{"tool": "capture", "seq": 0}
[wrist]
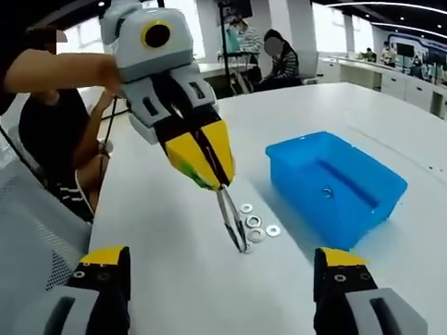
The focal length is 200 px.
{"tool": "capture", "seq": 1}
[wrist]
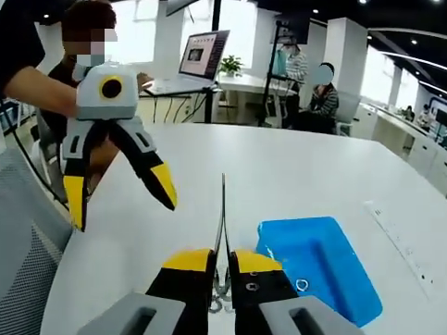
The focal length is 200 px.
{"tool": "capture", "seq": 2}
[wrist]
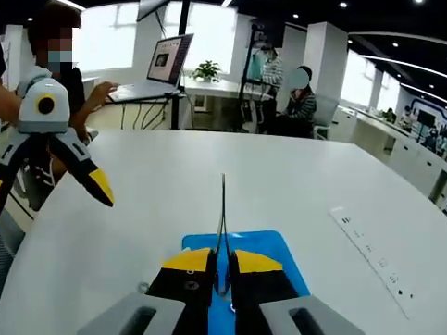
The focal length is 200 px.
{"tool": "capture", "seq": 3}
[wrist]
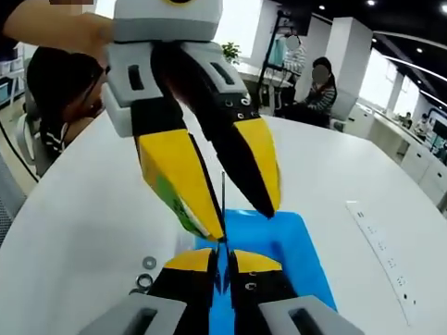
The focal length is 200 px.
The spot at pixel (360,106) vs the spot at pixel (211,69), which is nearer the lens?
The spot at pixel (211,69).

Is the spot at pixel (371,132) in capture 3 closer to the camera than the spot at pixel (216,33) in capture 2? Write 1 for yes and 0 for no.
1

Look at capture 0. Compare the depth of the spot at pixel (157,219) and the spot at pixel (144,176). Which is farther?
The spot at pixel (144,176).

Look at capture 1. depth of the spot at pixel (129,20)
Roughly 304.4 cm.

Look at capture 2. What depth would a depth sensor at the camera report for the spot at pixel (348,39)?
Roughly 320.5 cm.

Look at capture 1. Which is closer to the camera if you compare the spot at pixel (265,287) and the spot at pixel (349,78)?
The spot at pixel (265,287).

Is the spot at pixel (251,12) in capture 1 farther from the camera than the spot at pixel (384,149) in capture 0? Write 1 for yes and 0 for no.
1

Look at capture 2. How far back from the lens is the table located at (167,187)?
Roughly 37.2 cm.

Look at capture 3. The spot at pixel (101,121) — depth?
Roughly 42.1 cm.

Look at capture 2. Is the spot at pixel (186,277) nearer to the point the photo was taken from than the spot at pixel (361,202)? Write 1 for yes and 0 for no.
1

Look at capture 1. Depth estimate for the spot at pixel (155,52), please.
Roughly 357.8 cm.

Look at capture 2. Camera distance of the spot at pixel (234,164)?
Roughly 49.6 cm.

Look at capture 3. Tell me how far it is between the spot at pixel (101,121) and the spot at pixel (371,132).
Roughly 311.4 cm.

